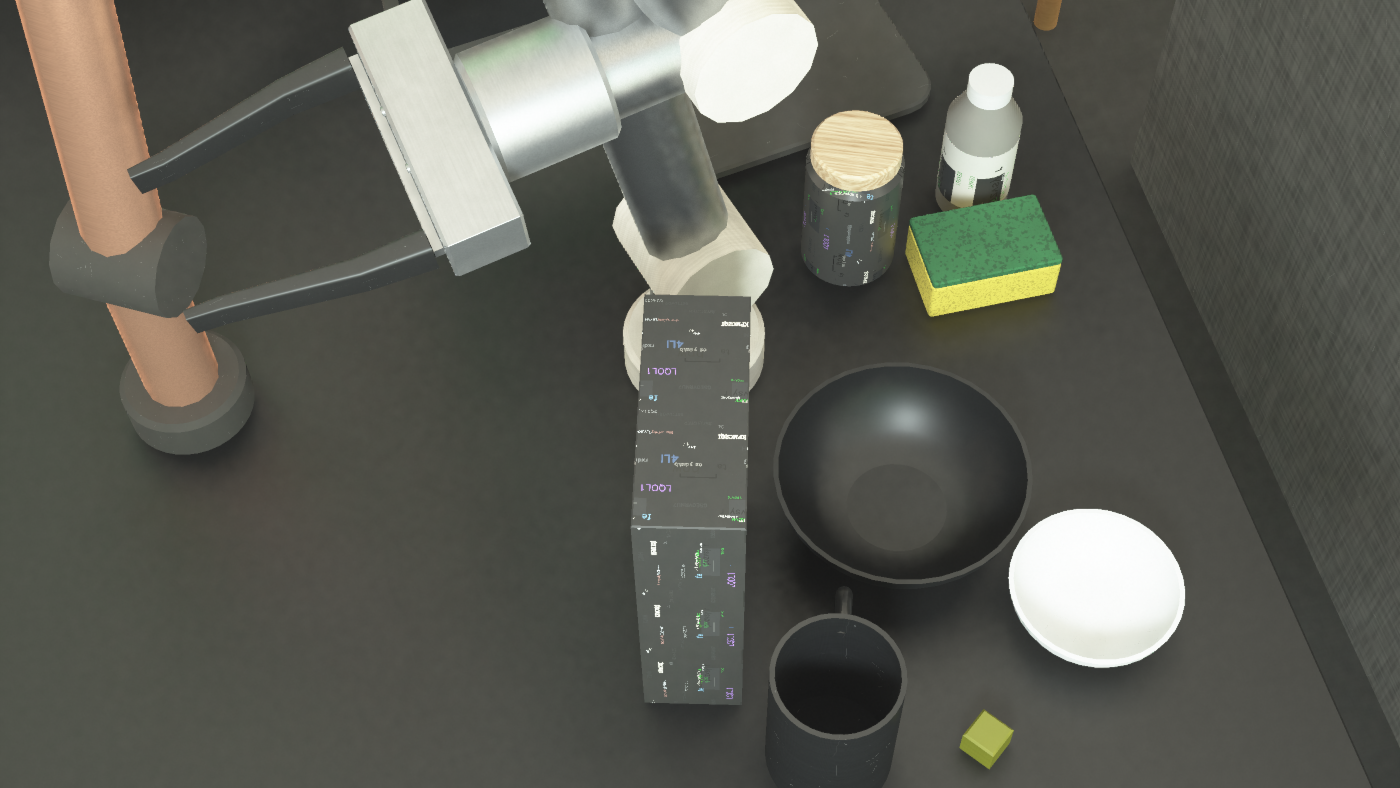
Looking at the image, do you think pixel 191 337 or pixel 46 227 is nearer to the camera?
pixel 191 337

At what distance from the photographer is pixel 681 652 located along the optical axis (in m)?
1.075

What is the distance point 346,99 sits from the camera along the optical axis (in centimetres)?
140.5

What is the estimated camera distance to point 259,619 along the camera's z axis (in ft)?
3.834

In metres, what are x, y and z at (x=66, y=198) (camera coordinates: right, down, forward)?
(-0.457, -0.141, 1.355)

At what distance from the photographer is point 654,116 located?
39.71 inches

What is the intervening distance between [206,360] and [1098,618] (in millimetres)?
586

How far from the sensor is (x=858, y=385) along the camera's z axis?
1213 mm

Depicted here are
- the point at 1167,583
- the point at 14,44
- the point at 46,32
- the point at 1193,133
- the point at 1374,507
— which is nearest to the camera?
the point at 46,32

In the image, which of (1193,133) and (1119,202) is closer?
(1193,133)

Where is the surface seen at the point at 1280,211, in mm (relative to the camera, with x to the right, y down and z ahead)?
(555, -175, 1796)

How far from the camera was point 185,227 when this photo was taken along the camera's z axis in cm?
110.5

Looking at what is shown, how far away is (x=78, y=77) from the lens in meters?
0.992

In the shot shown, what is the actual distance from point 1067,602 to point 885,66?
454 mm

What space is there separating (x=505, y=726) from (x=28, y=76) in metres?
0.657

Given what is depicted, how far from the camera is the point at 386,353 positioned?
127.8 centimetres

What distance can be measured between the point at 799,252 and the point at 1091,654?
0.357 metres
